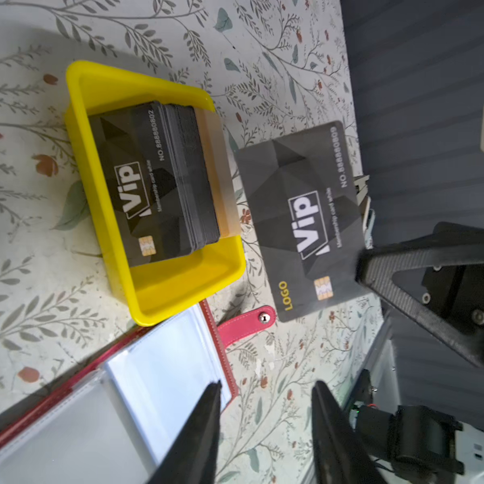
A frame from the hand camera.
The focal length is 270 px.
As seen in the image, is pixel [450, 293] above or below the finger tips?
above
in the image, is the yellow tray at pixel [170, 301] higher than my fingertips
yes
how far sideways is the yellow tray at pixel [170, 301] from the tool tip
0.057 m to the left
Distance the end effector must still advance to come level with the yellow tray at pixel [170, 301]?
0.071 m
